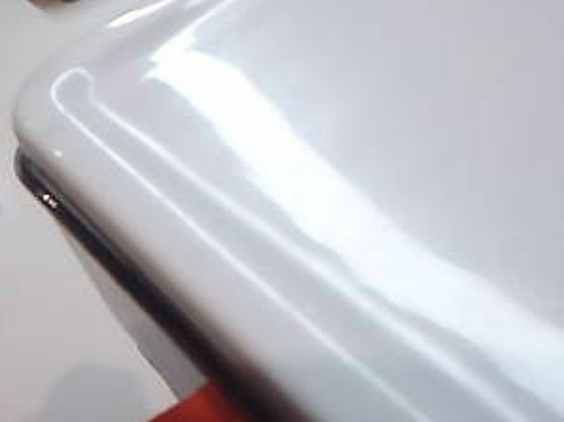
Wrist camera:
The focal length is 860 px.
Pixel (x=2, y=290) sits 35 cm from the camera.
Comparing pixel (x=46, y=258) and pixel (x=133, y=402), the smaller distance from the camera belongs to pixel (x=133, y=402).
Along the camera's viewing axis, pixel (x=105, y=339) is 32 cm out.
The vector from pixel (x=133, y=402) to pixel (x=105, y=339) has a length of 3 cm.
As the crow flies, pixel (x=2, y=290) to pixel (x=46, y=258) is 2 cm.
